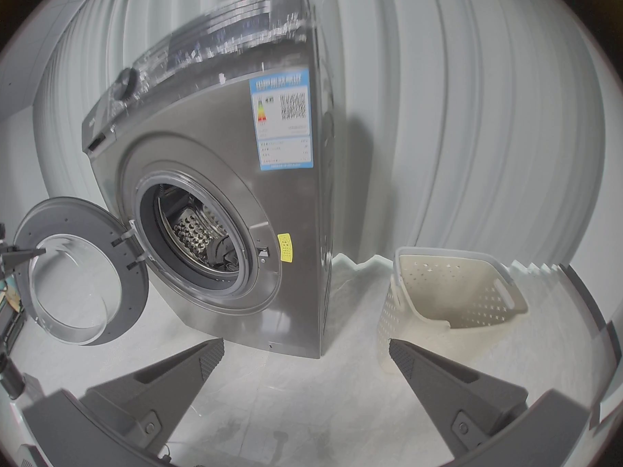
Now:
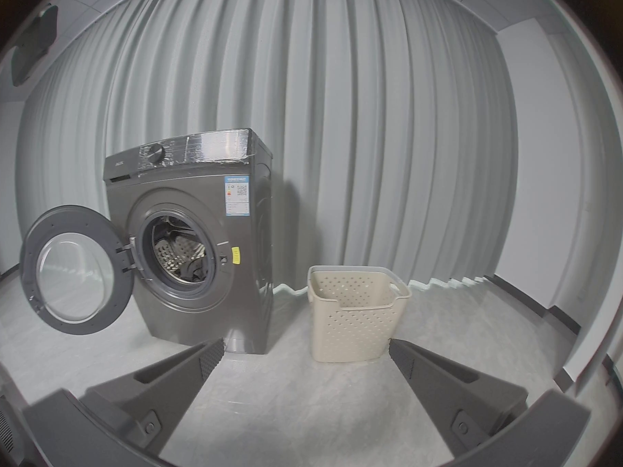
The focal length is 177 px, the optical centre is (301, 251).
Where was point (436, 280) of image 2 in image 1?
[517, 262]
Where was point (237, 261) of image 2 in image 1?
[287, 257]
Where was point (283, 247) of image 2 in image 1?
[346, 209]
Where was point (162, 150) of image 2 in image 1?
[131, 76]
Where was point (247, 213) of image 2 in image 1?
[307, 160]
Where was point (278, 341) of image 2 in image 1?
[338, 337]
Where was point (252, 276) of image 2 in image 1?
[315, 280]
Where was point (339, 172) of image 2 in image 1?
[427, 105]
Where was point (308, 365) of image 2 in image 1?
[374, 375]
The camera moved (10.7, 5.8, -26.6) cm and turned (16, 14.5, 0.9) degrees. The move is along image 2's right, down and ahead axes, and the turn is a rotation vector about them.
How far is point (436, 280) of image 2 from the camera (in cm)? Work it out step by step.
In image 1: (517, 262)
Lens distortion: too large to triangulate
Depth by eye ≈ 126.5 cm
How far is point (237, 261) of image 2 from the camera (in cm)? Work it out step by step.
In image 1: (287, 257)
Lens distortion: small
With the camera's turn undone = (287, 257) rotated by (-16, -14.5, -0.9) degrees = (238, 311)
Parallax in y = 311 - 261 = 50 px
Pixels from centre = 311 - 251 = 60 px
Depth = (focal length * move down - pixels from centre * move ahead) / parallax = (177 * 5.8 - 60 * (-26.6)) / 50 = (1026.6 - (-1596)) / 50 = 2622.6 / 50 = 52.5 cm
